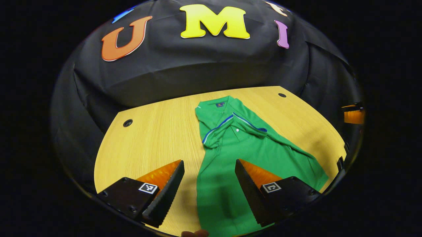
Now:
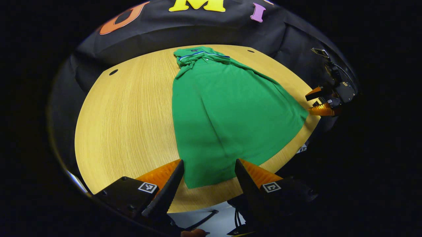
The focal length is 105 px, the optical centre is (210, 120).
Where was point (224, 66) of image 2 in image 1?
[258, 144]
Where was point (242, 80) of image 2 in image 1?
[278, 170]
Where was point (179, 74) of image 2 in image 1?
[204, 165]
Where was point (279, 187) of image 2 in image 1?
on the gripper
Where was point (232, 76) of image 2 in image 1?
[268, 164]
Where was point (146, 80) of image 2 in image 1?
[164, 161]
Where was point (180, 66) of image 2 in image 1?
[205, 147]
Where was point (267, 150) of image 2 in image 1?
out of view
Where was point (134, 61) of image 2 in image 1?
[149, 110]
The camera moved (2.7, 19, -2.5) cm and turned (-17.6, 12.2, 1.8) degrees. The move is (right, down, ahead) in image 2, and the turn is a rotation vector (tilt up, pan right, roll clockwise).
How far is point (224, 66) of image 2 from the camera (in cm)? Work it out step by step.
In image 1: (258, 144)
Lens distortion: too large to triangulate
Estimated depth ~ 30.4 cm
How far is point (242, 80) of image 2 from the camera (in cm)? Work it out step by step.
In image 1: (278, 170)
Lens distortion: too large to triangulate
Estimated depth ~ 26.8 cm
